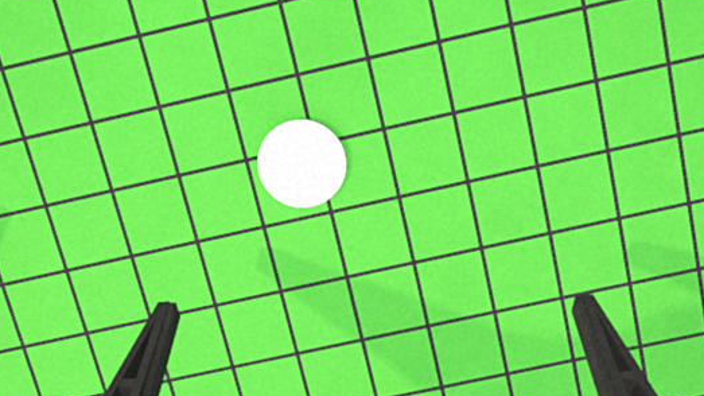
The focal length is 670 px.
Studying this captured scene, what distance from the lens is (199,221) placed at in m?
0.18

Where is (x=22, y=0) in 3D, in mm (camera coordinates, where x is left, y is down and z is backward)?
(82, -49, -167)

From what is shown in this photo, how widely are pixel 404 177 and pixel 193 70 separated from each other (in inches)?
2.37

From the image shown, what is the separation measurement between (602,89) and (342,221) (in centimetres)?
7.4

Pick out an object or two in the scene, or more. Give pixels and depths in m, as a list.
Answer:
- coin (302, 163): 0.171 m

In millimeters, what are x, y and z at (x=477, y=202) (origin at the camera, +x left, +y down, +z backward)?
(-33, 1, -174)

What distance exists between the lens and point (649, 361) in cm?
18.1

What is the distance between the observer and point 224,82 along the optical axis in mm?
169

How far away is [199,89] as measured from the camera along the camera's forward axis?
17.0cm

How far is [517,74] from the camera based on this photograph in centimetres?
16.7

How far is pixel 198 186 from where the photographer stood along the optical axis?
0.17 m

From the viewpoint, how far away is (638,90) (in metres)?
0.17

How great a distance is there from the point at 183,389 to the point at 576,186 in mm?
119

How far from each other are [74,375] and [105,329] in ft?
0.05

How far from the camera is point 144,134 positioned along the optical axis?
173 mm
